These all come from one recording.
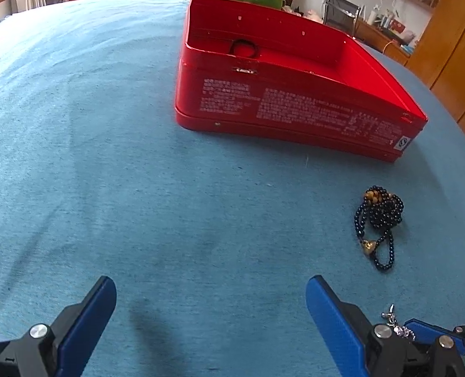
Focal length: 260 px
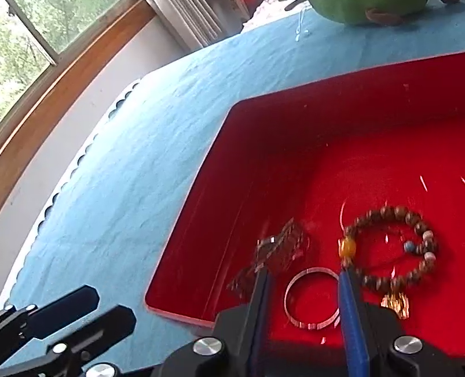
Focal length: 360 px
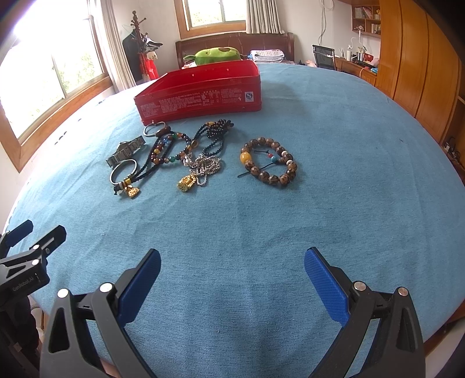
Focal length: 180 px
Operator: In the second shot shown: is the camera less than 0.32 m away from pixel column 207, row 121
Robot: No.
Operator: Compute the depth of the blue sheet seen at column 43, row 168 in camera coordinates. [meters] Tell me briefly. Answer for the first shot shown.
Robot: 0.141 m or so.
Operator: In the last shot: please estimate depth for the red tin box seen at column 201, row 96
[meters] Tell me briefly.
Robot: 0.271 m from the camera.
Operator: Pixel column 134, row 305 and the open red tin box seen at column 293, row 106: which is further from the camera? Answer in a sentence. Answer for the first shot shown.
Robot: It would be the open red tin box seen at column 293, row 106.
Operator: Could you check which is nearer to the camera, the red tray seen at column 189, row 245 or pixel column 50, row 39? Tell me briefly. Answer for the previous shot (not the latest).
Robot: Looks like the red tray seen at column 189, row 245.
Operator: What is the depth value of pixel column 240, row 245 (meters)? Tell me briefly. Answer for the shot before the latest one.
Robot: Close to 0.327 m.
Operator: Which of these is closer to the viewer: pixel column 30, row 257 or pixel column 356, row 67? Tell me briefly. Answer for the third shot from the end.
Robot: Pixel column 30, row 257, by the look of it.
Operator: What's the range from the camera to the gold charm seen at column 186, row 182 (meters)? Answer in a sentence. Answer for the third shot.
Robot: It's 0.192 m away.
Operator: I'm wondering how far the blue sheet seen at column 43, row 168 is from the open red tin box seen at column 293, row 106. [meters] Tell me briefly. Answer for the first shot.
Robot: 0.187 m or so.
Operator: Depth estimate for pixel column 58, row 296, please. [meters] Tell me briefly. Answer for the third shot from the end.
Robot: Estimated at 0.101 m.
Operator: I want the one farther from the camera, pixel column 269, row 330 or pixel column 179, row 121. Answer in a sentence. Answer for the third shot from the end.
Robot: It's pixel column 179, row 121.
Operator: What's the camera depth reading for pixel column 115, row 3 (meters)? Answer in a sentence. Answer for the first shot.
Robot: Its depth is about 0.422 m.
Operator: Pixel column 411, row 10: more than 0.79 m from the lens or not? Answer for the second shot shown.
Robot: No.
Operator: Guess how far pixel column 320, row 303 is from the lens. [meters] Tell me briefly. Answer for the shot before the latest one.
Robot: 0.244 m.
